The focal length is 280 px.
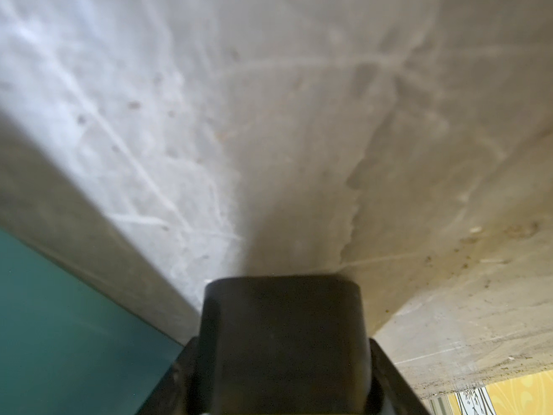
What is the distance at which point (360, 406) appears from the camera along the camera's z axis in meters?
0.069

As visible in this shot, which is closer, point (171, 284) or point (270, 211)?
point (270, 211)

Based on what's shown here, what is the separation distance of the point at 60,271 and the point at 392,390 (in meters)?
0.086

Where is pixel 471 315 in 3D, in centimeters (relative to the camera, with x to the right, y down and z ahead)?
(8.0, 4.2, 11.7)

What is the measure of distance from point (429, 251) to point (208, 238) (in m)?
0.054

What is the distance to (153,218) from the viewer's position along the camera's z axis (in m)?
0.056

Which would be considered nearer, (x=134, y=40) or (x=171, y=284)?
(x=134, y=40)

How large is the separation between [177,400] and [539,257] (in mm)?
98

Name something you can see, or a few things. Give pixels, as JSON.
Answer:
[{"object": "black power strip", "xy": [282, 342]}]

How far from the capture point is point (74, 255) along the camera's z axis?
66 mm

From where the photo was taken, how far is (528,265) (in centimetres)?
7.9

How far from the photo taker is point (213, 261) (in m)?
0.072

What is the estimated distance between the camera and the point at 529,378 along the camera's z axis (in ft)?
1.282

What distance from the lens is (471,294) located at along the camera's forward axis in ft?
0.320

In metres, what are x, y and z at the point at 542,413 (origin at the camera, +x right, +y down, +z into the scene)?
(0.351, 0.253, 0.379)

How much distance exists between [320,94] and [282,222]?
0.026 meters

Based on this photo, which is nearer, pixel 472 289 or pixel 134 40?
pixel 134 40

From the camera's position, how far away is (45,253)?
6.4cm
